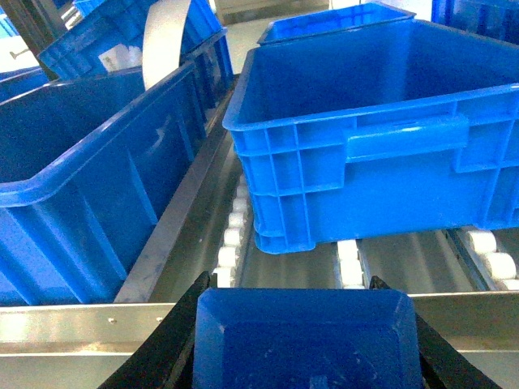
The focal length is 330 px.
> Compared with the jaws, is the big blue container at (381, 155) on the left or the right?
right
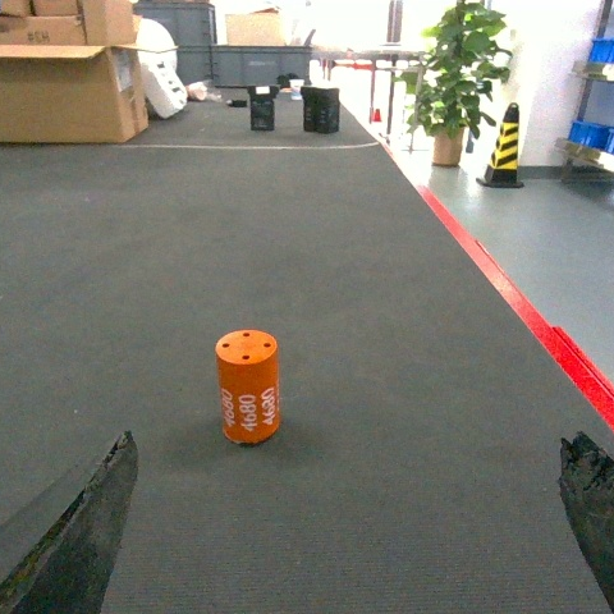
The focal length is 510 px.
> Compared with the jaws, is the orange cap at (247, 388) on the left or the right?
left
